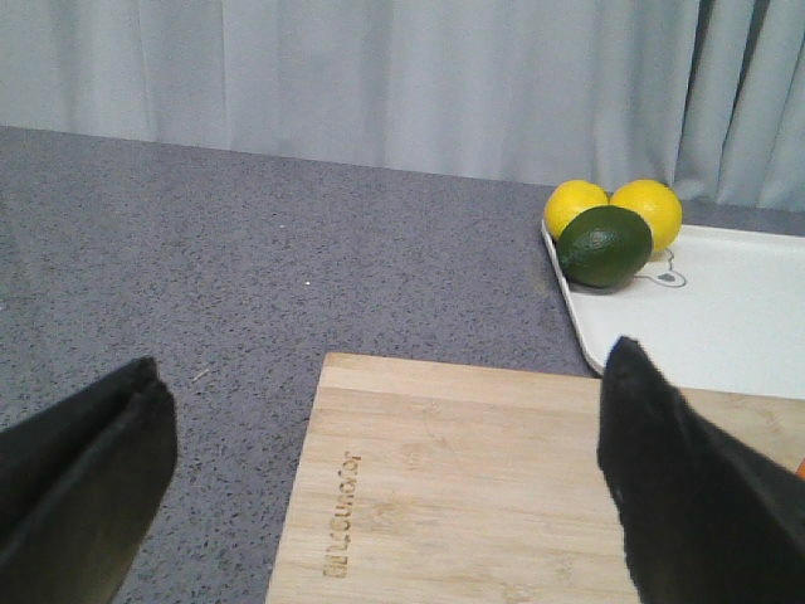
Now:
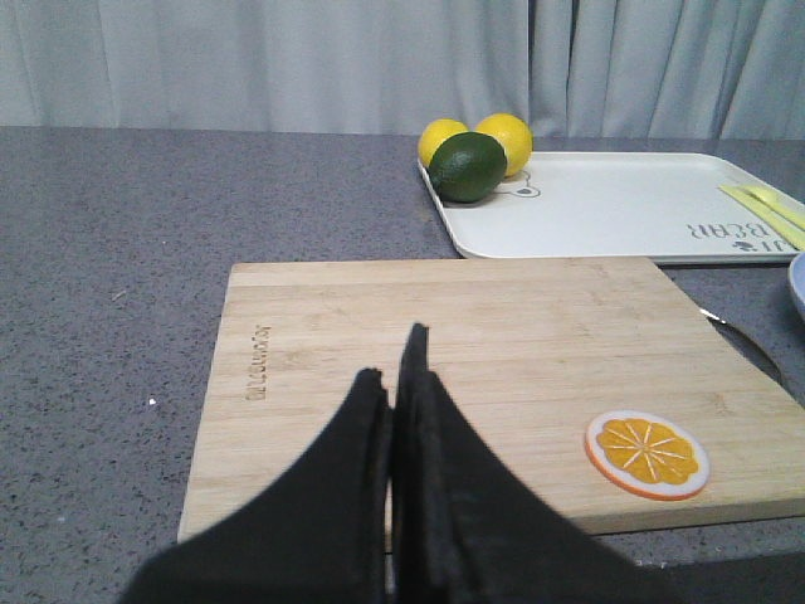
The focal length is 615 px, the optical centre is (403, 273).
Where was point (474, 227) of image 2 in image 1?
[607, 326]
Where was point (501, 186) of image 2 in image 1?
[637, 267]
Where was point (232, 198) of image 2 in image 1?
[334, 252]
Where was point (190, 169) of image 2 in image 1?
[294, 208]
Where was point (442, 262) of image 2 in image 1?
[569, 380]
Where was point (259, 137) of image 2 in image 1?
[370, 174]
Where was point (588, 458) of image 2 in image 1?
out of view
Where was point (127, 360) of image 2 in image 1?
[197, 473]
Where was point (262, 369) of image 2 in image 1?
[346, 526]
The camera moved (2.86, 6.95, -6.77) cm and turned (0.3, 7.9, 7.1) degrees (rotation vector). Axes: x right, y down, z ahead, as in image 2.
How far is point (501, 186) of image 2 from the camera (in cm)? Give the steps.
Same point in image 1: (637, 267)
Lens distortion: small
Corrected for the turn = (637, 267) rotated by (-0.3, -7.9, -7.1) degrees = (542, 248)
Disparity in y = 248 − 186 = 62 px
Pixels from centre = 248 − 273 = -25 px
Depth = (focal length × move down − pixels from centre × move ahead) / disparity = (615 × 6.95 − (-25) × (-6.77)) / 62 = (4274.25 − 169.25) / 62 = 4105 / 62 = 66.2 cm
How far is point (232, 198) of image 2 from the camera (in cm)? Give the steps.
Same point in image 1: (334, 252)
Lens distortion: small
Corrected for the turn = (334, 252) rotated by (-0.3, -7.9, -7.1) degrees = (245, 269)
Disparity in y = 269 − 198 = 71 px
Pixels from centre = 269 − 273 = -4 px
Depth = (focal length × move down − pixels from centre × move ahead) / disparity = (615 × 6.95 − (-4) × (-6.77)) / 71 = (4274.25 − 27.08) / 71 = 4247.17 / 71 = 59.8 cm
